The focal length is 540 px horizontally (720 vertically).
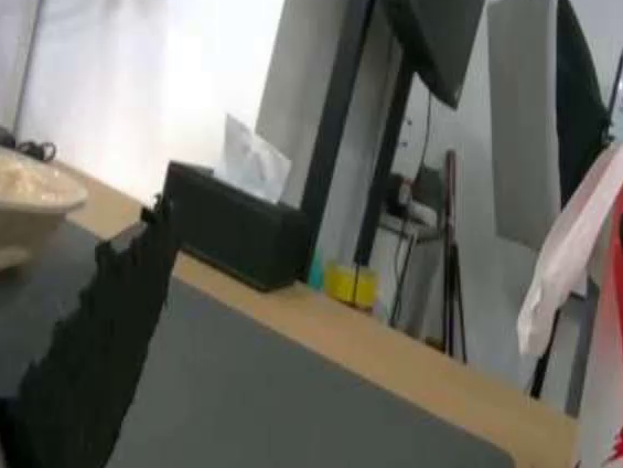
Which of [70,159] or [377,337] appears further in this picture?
[70,159]

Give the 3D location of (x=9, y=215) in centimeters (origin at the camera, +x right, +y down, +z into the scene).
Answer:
(-26.2, -1.2, 49.2)

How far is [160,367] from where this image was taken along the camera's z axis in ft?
1.608

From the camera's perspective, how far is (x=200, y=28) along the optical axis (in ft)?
3.423

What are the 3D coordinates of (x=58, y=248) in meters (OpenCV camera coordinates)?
(-0.301, 0.014, 0.671)

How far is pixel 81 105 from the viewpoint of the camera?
1144 millimetres

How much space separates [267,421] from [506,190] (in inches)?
70.91

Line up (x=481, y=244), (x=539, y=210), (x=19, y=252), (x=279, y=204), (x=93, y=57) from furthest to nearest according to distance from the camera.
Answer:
(x=481, y=244) > (x=539, y=210) > (x=93, y=57) > (x=279, y=204) > (x=19, y=252)

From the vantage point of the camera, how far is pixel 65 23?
115.8 cm

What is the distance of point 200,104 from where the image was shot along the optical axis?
3.425ft

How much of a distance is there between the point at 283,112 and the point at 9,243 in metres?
0.640

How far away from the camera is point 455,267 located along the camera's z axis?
2977 mm

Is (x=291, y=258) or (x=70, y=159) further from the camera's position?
(x=70, y=159)

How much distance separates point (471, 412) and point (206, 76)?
67.6cm

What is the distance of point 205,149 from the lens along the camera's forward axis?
1.040 meters

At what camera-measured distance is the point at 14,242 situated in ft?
1.704

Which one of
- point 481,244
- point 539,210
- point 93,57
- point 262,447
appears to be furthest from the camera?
point 481,244

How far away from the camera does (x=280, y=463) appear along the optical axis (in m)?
0.423

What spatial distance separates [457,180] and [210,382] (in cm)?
286.6

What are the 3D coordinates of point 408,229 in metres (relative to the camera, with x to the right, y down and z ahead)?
(0.419, -0.014, 2.269)

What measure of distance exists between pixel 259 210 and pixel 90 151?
0.516 m

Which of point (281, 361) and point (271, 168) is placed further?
point (271, 168)

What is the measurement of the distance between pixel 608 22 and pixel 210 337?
2.985 metres
